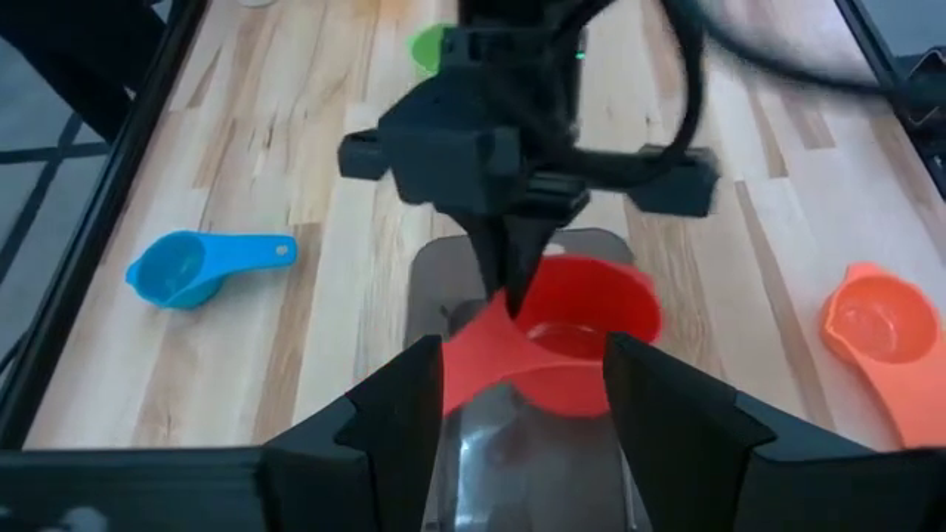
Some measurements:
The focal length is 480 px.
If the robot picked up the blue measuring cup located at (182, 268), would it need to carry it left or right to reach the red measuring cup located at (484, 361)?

right

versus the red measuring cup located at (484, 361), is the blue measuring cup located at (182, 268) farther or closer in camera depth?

farther

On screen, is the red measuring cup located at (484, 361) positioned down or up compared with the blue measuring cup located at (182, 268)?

down

